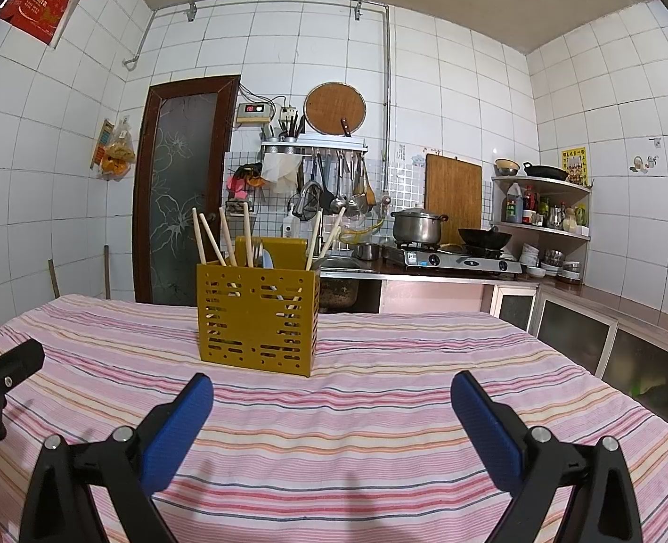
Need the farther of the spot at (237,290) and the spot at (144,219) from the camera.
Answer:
spot at (144,219)
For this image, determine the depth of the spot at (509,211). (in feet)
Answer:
5.5
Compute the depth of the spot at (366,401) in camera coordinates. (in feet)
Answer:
0.9
